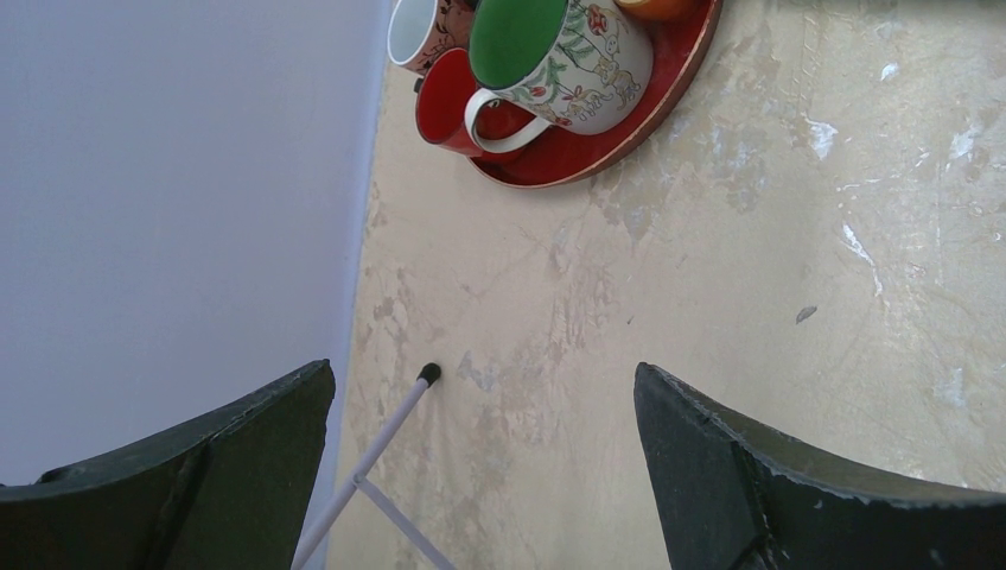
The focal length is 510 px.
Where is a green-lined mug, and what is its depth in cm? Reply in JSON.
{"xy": [560, 52], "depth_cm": 34.1}
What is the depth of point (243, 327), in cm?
64.7
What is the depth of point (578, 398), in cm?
42.9
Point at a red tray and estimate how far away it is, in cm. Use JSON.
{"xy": [564, 157], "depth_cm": 45.9}
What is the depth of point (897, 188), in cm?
28.8
